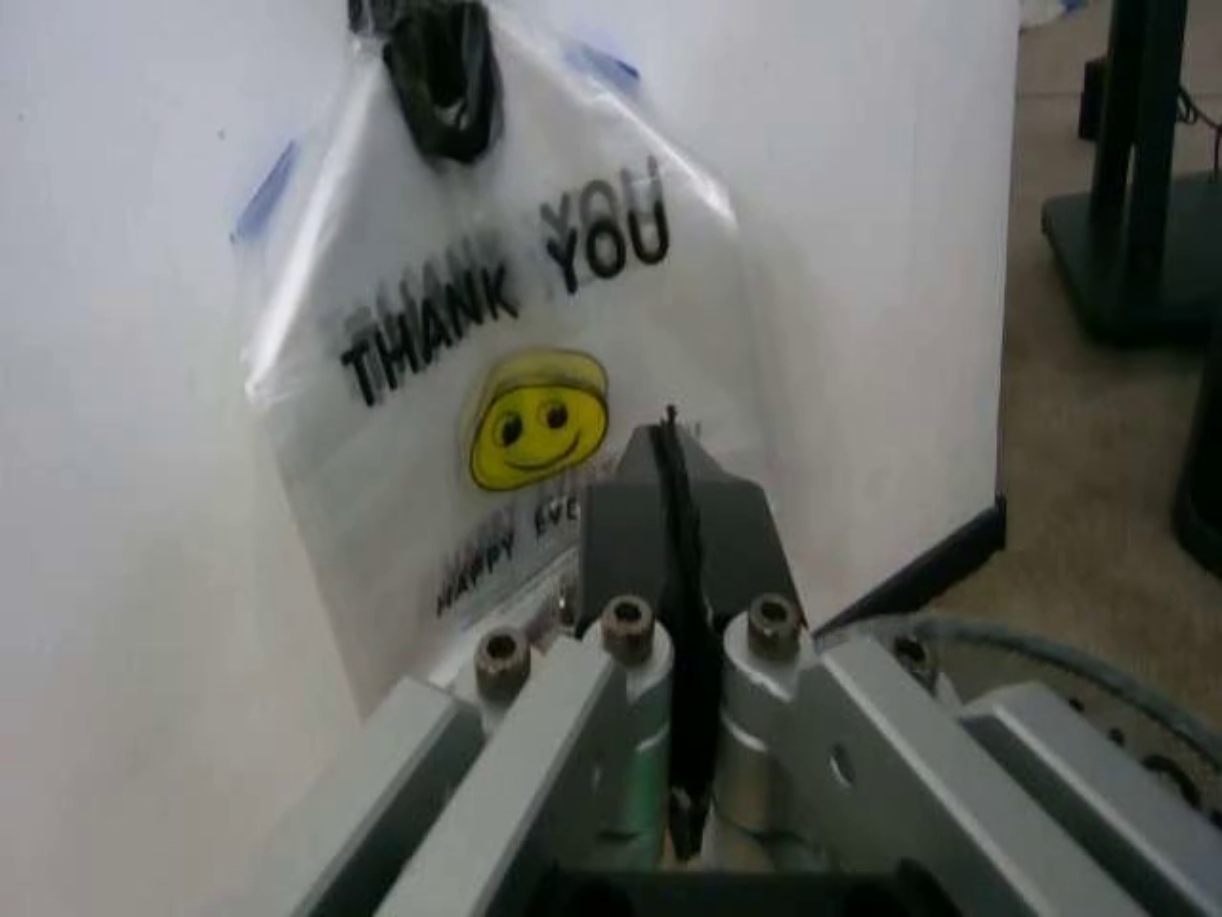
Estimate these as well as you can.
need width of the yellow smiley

~3.6 inches

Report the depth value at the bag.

~16.5 inches

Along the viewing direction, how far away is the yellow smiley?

~17.7 inches

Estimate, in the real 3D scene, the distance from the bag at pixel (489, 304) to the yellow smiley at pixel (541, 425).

~2.9 inches

